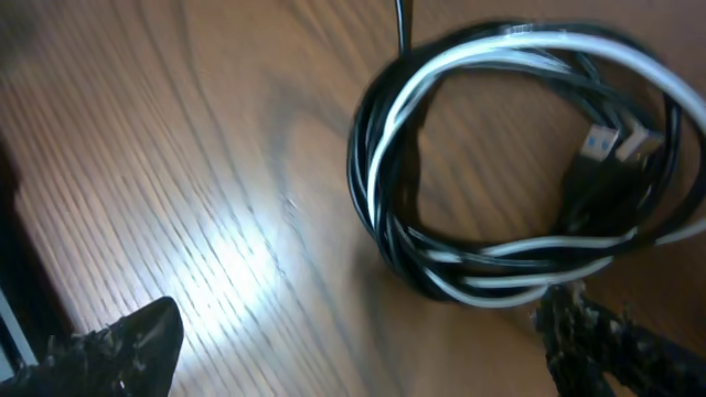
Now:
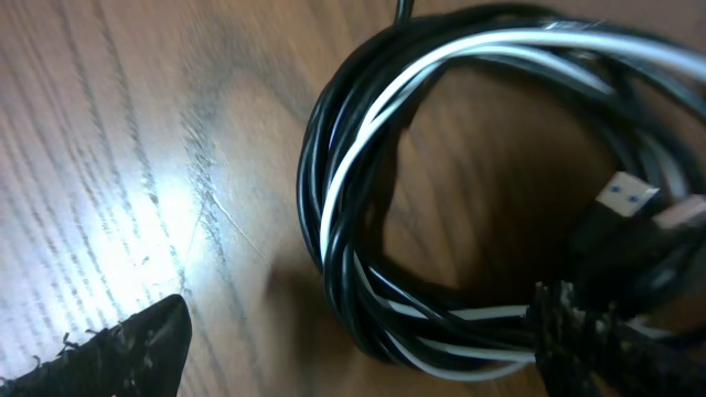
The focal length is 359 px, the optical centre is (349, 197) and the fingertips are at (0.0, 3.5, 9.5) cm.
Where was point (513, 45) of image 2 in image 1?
[484, 54]
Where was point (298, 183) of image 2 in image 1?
[348, 177]
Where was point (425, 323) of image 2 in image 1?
[459, 266]
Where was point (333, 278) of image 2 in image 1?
[381, 238]
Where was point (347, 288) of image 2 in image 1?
[393, 244]
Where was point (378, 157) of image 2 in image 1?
[403, 150]
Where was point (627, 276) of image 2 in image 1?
[614, 203]
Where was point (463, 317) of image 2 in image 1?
[489, 253]
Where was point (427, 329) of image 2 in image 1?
[461, 269]
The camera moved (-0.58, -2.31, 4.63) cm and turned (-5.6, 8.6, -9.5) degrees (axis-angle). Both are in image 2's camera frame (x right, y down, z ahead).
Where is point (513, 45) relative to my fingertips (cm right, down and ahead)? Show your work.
Match in image 1: (484, 54)
Lens distortion: small
Without the rotation = (484, 54) rotated by (5.6, -8.6, 9.5) degrees = (454, 40)
Shift in x = 454 − 513 = -59 px
Pixels from centre = 454 − 349 = 105 px
Depth = (focal length × move right − pixels from centre × move ahead) ÷ shift = (359 × (-0.58) − 105 × 4.63) ÷ (-59) = (-208.22 − 486.15) ÷ (-59) = -694.37 ÷ (-59) = 11.8 cm
Right of the camera = (x − centre x) × depth ÷ focal length = (513 − 349) × 11.8 ÷ 359 = 5.4 cm
Down from the camera = (y − centre y) × depth ÷ focal length = (45 − 197) × 11.8 ÷ 359 = -5.0 cm
From the fingertips = (right, down, depth) − fingertips = (5.4, -5.0, 11.8) − (0.0, 3.5, 9.5) = (5.4, -8.5, 2.3) cm
Is that point where the fingertips would close? no
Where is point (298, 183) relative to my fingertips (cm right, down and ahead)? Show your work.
Match in image 1: (348, 177)
Lens distortion: small
Without the rotation = (348, 177) rotated by (5.6, -8.6, 9.5) degrees = (300, 137)
Shift in y = 137 − 183 = -46 px
Pixels from centre = 137 − 197 = -60 px
Depth = (focal length × move down − pixels from centre × move ahead) ÷ shift = (359 × (-2.31) − (-60) × 4.63) ÷ (-46) = (-829.29 − (-277.8)) ÷ (-46) = -551.49 ÷ (-46) = 12.0 cm
Right of the camera = (x − centre x) × depth ÷ focal length = (298 − 349) × 12.0 ÷ 359 = -1.7 cm
Down from the camera = (y − centre y) × depth ÷ focal length = (183 − 197) × 12.0 ÷ 359 = -0.5 cm
From the fingertips = (right, down, depth) − fingertips = (-1.7, -0.5, 12.0) − (0.0, 3.5, 9.5) = (-1.7, -4.0, 2.5) cm
Is that point where the fingertips would close? no
